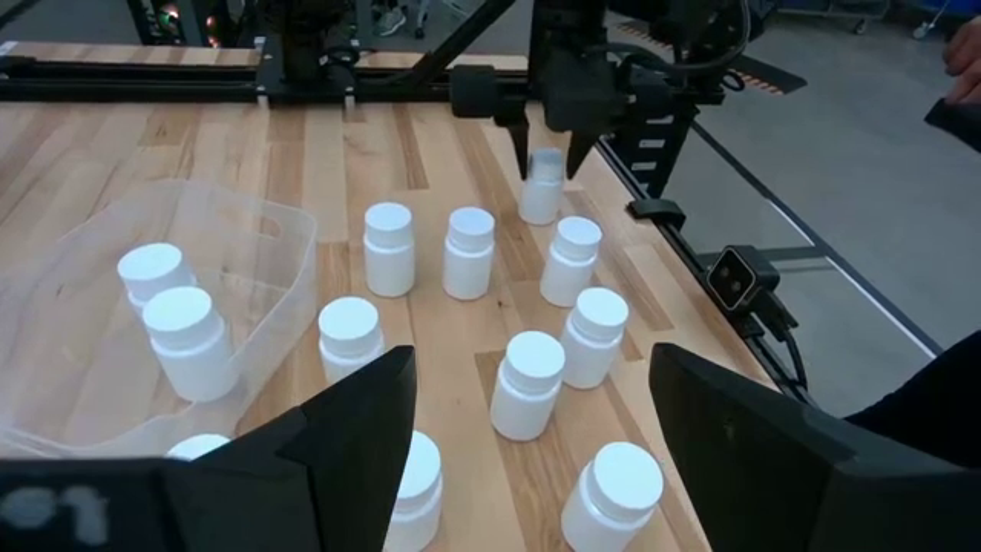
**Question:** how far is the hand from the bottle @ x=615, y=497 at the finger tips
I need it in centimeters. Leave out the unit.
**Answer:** 16.3

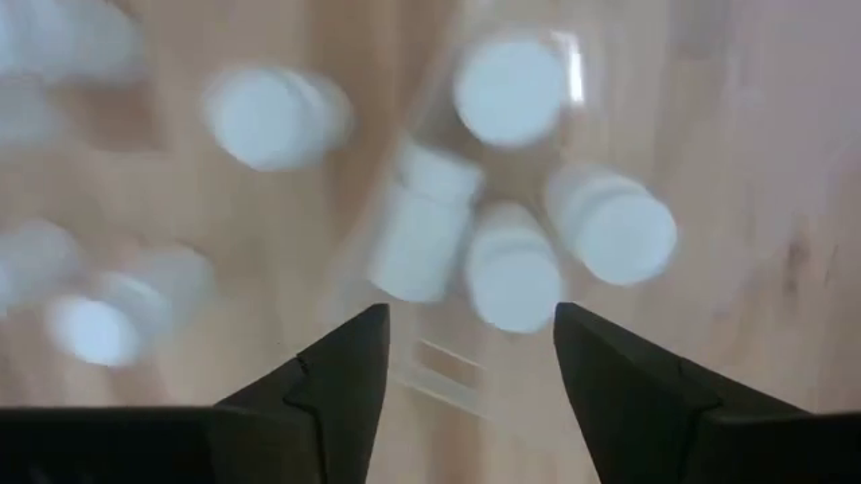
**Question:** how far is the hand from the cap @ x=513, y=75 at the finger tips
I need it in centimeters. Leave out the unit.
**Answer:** 8.5

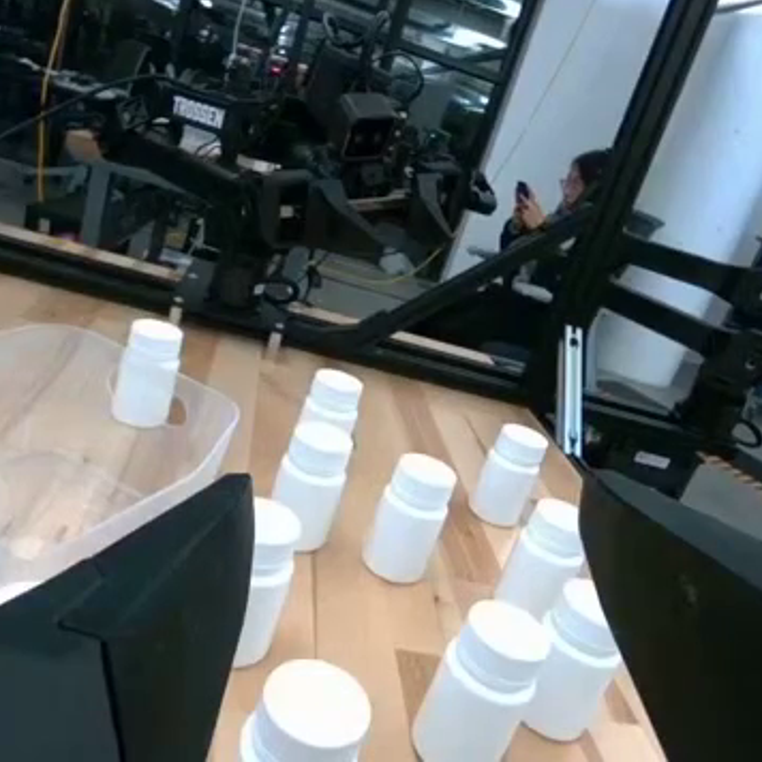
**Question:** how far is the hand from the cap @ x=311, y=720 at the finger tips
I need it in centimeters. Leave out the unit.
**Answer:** 13.7

